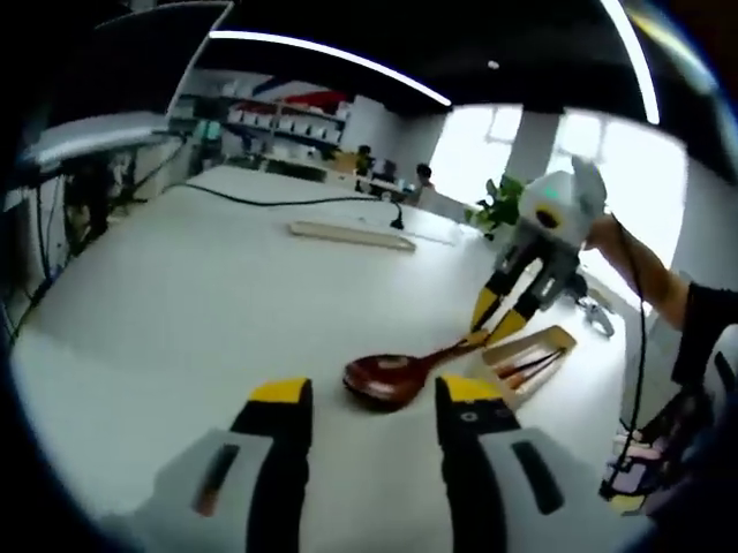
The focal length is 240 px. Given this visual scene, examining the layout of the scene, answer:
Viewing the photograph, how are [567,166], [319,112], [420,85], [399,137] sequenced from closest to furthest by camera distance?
[567,166], [420,85], [319,112], [399,137]

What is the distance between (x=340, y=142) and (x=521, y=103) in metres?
3.576

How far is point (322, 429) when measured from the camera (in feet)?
0.321

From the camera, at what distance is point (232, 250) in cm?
22.3

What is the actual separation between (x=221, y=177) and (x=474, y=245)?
861 mm

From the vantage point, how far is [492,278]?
227 millimetres

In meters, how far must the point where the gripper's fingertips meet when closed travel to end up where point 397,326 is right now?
0.083

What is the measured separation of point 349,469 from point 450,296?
10.10 inches

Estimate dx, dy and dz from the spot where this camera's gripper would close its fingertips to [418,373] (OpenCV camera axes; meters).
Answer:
(0.029, 0.012, 0.016)

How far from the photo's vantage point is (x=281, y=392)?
0.083 metres

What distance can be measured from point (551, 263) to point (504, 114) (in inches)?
151.70

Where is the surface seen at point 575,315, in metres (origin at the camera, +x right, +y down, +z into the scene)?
(0.559, 0.115, 0.495)

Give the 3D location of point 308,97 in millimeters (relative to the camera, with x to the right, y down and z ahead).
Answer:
(-1394, -3650, 3861)

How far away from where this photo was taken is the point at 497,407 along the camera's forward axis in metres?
0.070

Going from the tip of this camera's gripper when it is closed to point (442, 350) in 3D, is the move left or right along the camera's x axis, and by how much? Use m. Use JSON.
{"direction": "right", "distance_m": 0.055}

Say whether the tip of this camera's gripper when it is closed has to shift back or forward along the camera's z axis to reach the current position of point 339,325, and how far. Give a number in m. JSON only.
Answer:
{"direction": "forward", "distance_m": 0.055}

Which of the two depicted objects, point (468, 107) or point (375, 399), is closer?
point (375, 399)

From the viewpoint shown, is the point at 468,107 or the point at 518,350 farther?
the point at 468,107

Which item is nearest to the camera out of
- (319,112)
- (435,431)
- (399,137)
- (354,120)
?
(435,431)

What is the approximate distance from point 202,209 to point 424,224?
0.676m

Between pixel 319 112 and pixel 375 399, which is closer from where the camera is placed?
pixel 375 399

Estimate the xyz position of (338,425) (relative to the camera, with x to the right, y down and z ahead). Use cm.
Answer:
(-1.9, 7.6, 10.3)

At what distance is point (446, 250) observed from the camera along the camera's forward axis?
56.2 cm

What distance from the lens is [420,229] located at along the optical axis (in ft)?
2.207

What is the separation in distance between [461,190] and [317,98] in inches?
138.12

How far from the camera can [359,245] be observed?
1.217 ft

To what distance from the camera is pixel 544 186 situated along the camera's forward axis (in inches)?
6.21
